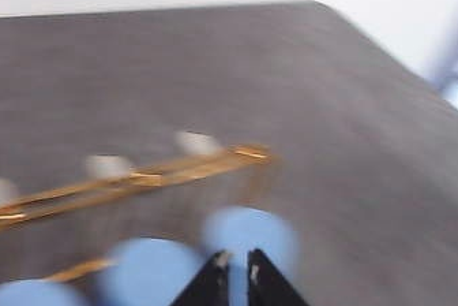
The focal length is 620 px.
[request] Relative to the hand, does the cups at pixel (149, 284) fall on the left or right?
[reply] The answer is left.
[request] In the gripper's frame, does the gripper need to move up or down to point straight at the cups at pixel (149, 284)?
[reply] Go down.
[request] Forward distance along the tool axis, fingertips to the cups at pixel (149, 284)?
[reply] About 21.1 centimeters along the axis.
